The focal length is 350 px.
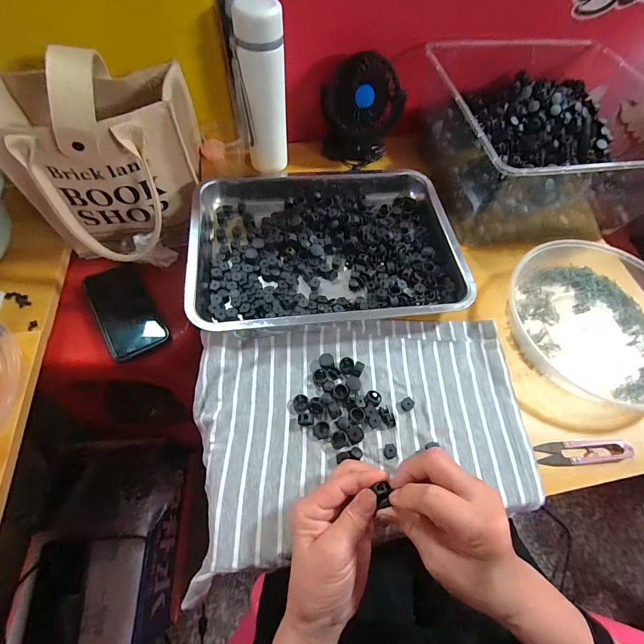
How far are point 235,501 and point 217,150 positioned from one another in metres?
0.497

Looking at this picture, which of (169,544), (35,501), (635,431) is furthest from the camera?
(169,544)

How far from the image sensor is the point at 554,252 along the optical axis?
0.529 meters

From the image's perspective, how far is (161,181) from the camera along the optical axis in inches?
18.90

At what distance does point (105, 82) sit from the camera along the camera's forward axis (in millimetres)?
436

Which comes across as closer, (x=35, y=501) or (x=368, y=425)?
(x=368, y=425)

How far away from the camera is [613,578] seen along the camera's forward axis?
774 millimetres

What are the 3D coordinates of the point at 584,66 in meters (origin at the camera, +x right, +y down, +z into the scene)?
(0.418, -0.406, 0.554)

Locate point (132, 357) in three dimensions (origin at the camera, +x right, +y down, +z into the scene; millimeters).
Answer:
(-265, 49, 487)

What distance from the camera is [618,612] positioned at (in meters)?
0.742

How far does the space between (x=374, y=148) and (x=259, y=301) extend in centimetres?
35.2

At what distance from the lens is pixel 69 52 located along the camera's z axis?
369 millimetres

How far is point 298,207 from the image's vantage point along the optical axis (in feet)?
1.668

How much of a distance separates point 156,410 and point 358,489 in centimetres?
79.3

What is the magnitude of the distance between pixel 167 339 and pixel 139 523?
34.7cm

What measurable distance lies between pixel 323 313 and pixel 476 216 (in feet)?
0.868

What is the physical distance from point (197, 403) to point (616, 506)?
1031mm

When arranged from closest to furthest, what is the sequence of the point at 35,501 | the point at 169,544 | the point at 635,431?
the point at 635,431 → the point at 35,501 → the point at 169,544

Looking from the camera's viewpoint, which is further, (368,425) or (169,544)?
(169,544)

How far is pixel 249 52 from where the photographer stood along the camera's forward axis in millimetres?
427

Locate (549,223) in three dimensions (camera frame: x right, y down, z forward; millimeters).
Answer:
(321, -138, 490)

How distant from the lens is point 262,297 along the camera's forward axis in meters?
0.436
